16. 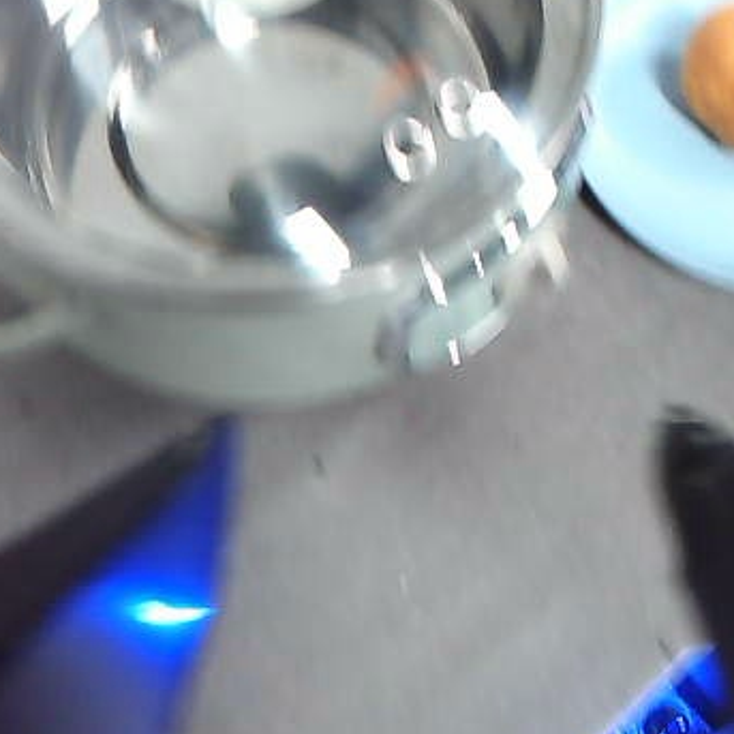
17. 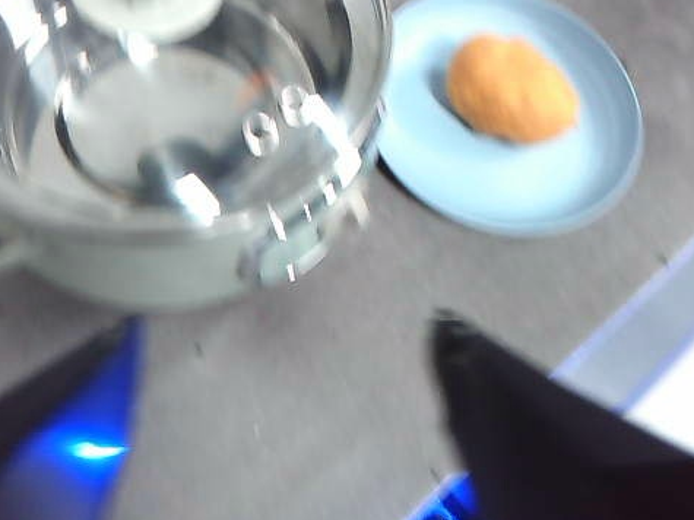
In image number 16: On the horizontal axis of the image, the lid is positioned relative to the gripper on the left.
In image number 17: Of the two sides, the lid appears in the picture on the left.
